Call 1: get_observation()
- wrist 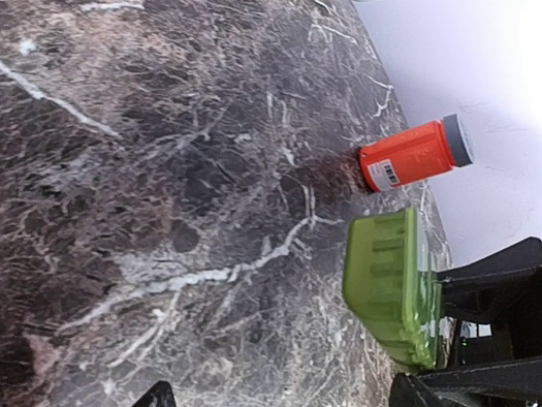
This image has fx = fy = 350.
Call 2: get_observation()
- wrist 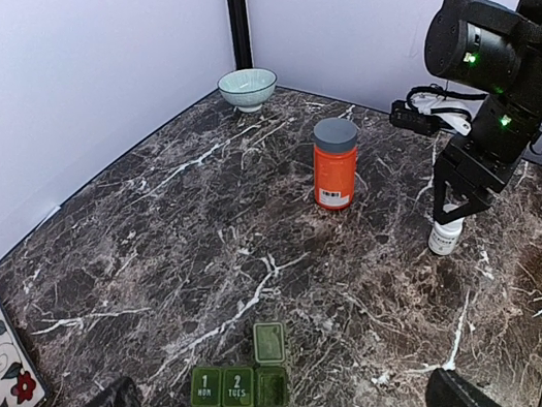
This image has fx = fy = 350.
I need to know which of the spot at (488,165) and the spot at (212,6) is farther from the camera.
the spot at (212,6)
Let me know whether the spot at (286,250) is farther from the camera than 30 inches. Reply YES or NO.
NO
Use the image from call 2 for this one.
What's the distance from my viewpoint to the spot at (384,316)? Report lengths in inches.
14 inches
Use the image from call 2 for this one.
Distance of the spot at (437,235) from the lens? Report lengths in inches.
15 inches
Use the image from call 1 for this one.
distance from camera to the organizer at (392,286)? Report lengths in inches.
4 inches
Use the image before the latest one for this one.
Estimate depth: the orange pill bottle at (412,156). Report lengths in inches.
12 inches
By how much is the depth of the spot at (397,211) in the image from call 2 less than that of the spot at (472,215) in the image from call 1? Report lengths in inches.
7 inches
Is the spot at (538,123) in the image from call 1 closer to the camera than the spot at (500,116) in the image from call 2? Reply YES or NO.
NO
